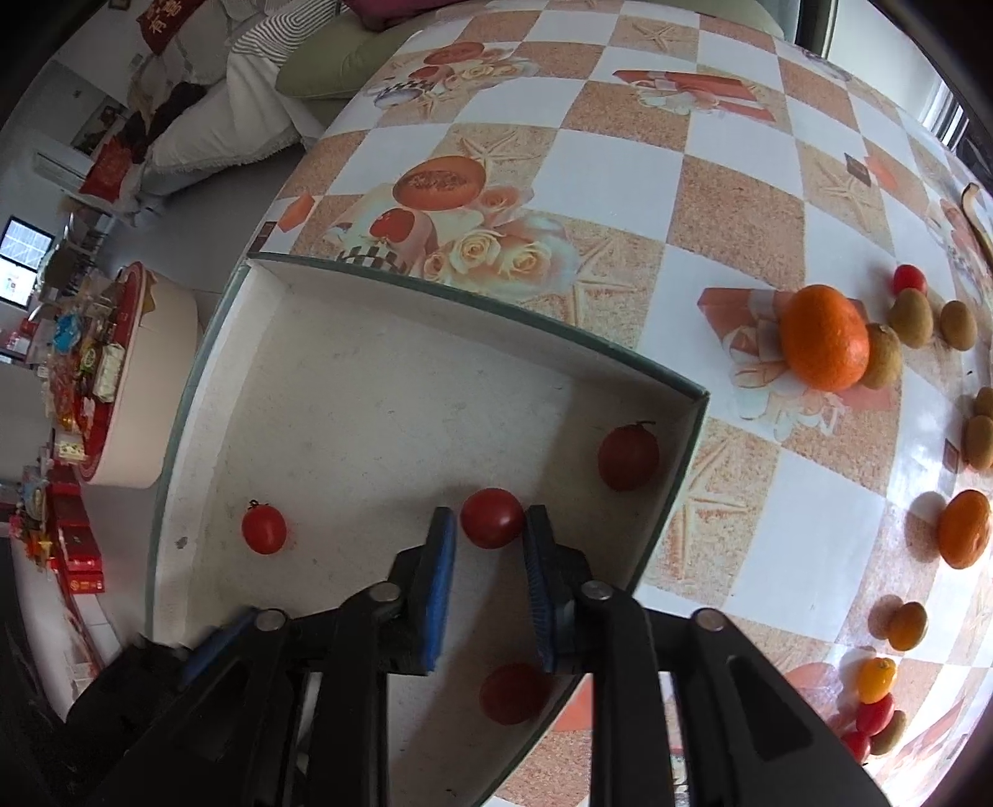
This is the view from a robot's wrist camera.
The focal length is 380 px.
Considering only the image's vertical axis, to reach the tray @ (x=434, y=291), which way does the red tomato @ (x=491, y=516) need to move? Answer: up
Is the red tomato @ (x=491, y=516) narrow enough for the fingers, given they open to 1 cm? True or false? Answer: False.
